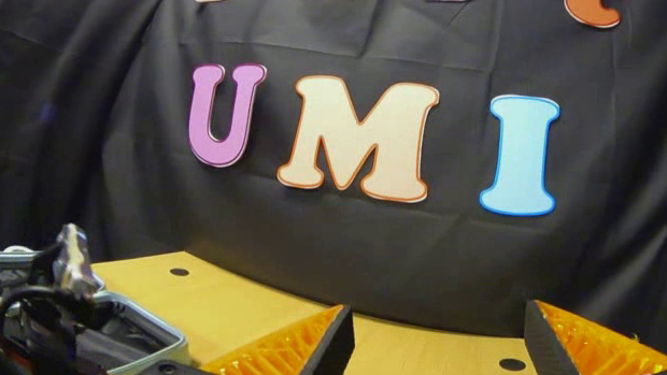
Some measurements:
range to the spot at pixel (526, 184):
675 millimeters.
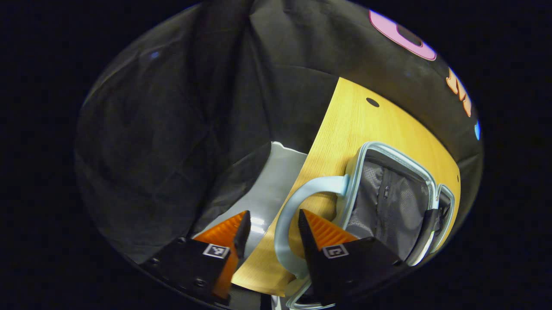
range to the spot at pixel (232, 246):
66 millimeters.
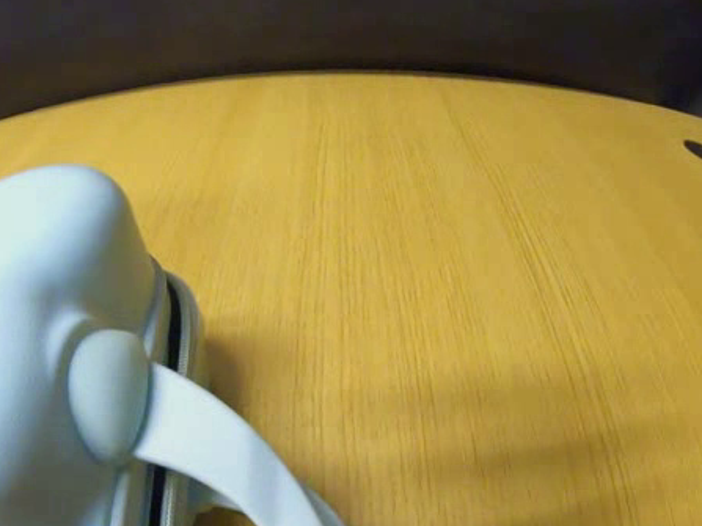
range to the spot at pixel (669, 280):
310 millimeters.
